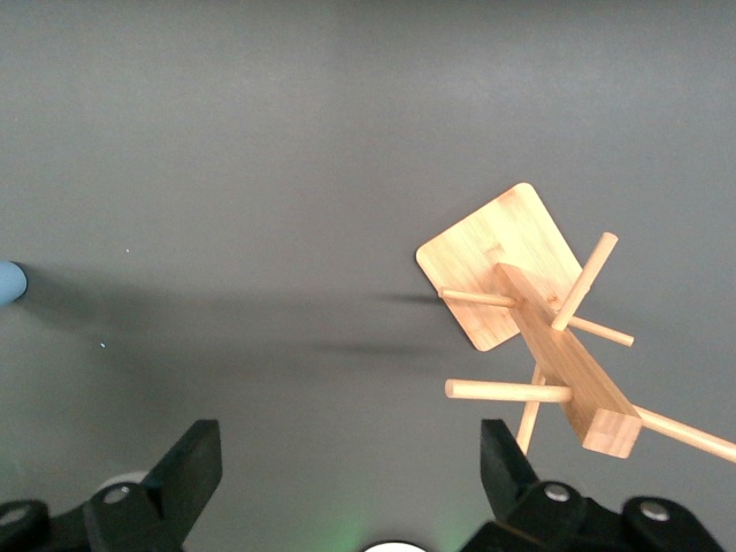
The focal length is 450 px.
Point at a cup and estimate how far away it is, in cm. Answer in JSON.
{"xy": [9, 282], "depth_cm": 59.4}
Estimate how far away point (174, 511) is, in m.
0.118
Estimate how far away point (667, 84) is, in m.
0.487
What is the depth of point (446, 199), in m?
0.541
